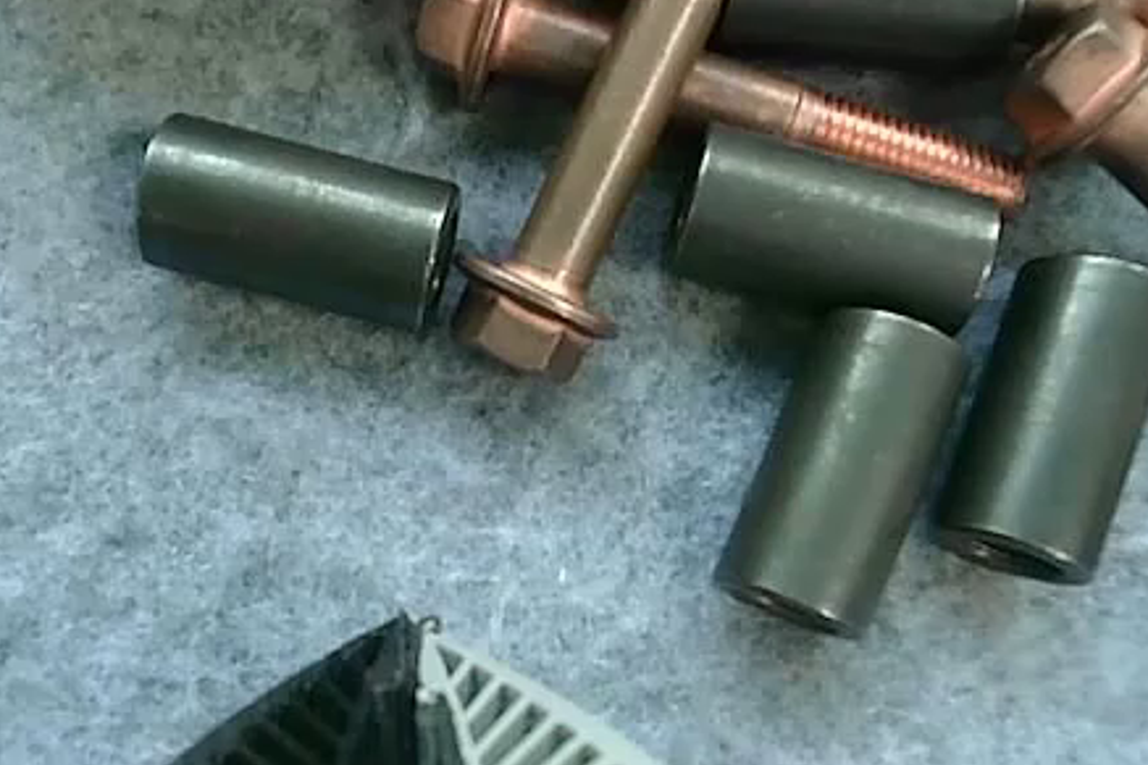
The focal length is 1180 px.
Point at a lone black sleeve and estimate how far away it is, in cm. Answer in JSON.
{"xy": [298, 224], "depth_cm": 12.8}
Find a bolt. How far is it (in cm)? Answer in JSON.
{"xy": [626, 101], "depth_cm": 12.8}
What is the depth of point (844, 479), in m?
0.125
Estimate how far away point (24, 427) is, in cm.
14.0
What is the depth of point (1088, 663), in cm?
13.7
